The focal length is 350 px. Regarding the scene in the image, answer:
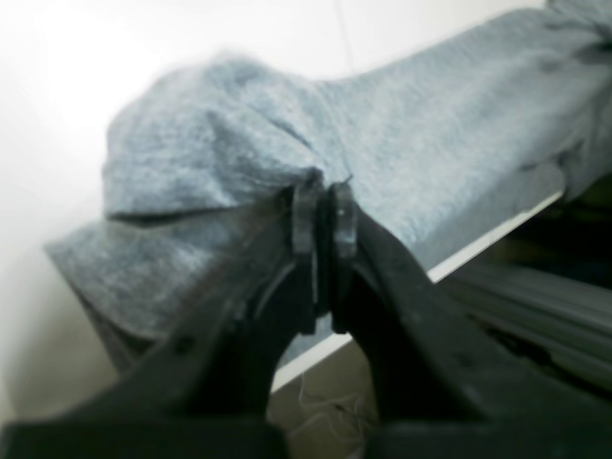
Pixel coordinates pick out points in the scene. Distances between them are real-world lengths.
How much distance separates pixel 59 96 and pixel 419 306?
170 millimetres

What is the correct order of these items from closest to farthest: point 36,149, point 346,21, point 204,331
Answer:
1. point 204,331
2. point 36,149
3. point 346,21

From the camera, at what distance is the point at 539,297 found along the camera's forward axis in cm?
37.4

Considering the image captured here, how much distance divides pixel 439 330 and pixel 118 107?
0.550 feet

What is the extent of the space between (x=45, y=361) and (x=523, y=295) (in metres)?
0.431

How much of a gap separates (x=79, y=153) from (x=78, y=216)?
2.8 cm

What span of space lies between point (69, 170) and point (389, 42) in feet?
0.647

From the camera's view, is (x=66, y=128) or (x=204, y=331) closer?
(x=204, y=331)

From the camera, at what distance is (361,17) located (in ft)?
0.709

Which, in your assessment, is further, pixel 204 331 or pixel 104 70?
pixel 104 70

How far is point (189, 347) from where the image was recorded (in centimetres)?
6.3

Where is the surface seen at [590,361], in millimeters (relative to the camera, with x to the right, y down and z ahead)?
(292, 135, 333)

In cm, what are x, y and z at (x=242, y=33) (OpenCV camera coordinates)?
(-3.3, -10.2, 18.4)

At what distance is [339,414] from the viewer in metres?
1.220

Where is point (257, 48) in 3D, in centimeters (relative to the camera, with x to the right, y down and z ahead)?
(-2.6, -9.8, 18.9)

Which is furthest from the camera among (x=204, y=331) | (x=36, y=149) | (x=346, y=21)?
(x=346, y=21)

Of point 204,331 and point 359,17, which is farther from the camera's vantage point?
point 359,17

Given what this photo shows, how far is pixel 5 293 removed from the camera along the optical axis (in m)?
0.155

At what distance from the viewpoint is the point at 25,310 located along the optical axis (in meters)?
0.160

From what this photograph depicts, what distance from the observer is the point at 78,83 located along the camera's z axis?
6.14 inches

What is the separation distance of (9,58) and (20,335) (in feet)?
0.383

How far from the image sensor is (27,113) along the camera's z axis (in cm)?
14.9

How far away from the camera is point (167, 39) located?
167 mm
